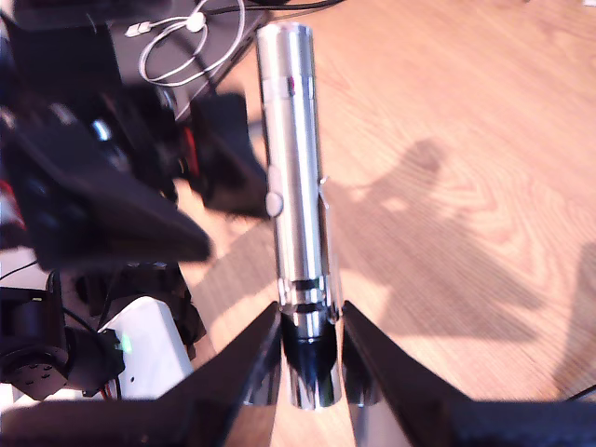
The laser pointer located at (293, 177) — how wide is it in reality? -> About 15 millimeters.
Please tell me the depth of the table located at (465, 140) as seen from the camera. -> About 396 millimeters.
From end to end, how long is the laser pointer located at (293, 177)? -> About 106 millimeters.
How far from the camera would you say the laser pointer located at (293, 177) is? -> About 115 millimeters.
